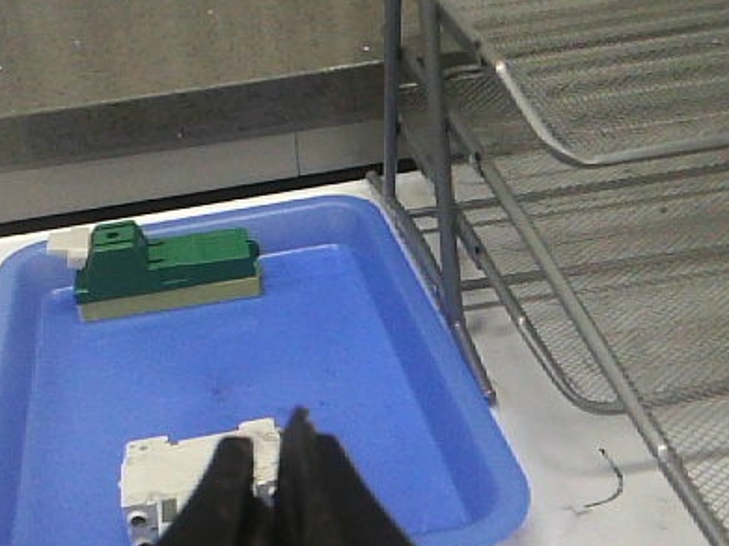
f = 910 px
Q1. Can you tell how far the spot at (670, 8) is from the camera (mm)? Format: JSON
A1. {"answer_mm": 541}

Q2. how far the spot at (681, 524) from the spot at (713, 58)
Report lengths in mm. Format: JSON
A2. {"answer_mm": 223}

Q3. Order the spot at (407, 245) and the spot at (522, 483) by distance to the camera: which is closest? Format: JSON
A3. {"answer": "spot at (522, 483)"}

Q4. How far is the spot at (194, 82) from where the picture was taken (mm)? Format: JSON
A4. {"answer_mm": 673}

